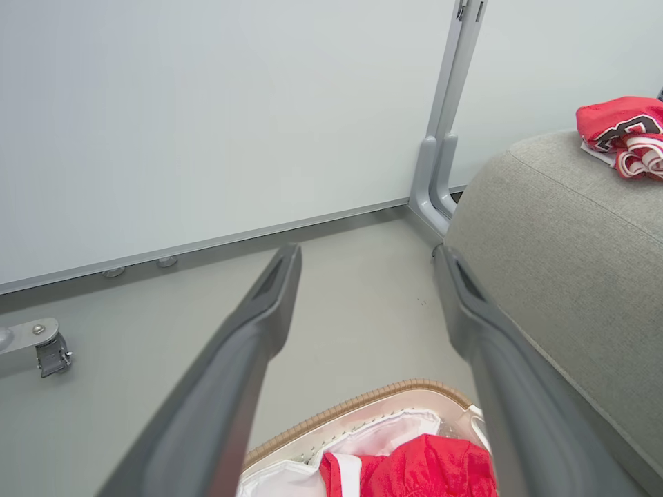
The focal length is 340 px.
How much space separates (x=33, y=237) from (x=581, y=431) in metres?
0.677

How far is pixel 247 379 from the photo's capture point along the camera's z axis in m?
0.069

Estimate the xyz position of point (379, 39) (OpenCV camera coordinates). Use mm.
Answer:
(81, -353, 545)

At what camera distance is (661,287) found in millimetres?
316

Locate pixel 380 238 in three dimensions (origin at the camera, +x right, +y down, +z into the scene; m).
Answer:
(0.119, -0.024, 0.803)

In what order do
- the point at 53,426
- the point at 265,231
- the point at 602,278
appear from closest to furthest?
the point at 602,278, the point at 53,426, the point at 265,231

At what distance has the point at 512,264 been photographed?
18.36 inches

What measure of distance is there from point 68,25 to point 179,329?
448mm

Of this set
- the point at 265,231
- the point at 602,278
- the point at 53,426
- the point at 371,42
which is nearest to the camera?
the point at 602,278

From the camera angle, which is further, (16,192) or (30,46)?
(16,192)

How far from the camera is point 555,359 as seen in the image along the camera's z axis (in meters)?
0.438

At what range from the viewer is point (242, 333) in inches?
2.87

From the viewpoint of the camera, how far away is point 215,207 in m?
0.615

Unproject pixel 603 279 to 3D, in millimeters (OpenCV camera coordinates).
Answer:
(315, 37, 359)

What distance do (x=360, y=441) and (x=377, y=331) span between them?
23.4 centimetres

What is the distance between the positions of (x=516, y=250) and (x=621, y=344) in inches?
6.45

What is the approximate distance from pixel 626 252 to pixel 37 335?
0.764 metres

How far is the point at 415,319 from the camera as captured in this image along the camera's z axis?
63.1 centimetres

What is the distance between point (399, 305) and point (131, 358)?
462 millimetres

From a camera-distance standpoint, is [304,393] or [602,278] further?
[304,393]

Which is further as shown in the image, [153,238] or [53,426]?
[153,238]

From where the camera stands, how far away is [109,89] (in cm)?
44.3

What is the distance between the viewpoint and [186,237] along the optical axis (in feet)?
2.063
